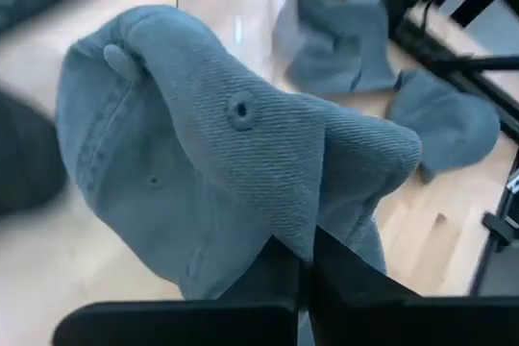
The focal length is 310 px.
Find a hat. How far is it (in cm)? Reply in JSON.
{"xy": [453, 119], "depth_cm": 51.1}
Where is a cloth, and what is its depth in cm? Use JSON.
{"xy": [332, 32], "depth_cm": 52.5}
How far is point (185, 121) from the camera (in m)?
0.09
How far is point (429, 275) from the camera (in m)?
0.46
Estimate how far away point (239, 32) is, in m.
0.51
